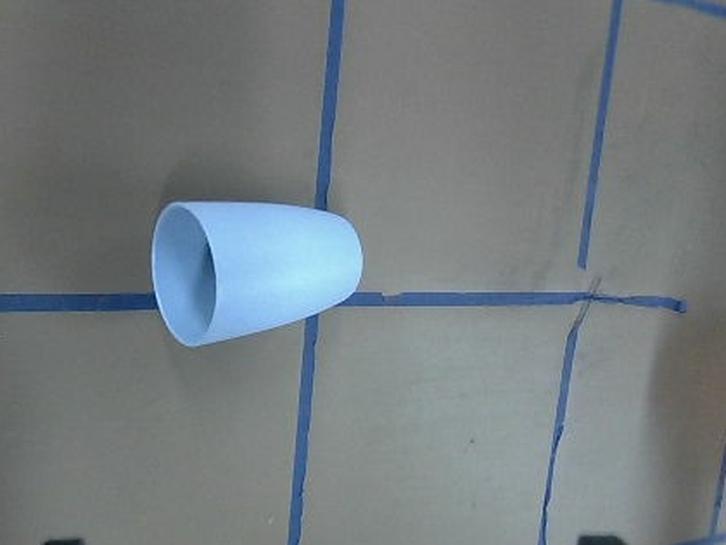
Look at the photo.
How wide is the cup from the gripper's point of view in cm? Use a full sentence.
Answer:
The real-world width of the cup is close to 7.1 centimetres.
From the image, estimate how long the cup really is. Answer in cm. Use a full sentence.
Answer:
The length of the cup is about 12.0 centimetres.
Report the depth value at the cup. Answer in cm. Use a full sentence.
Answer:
From the viewpoint of this photo, the cup is 41.7 centimetres away.
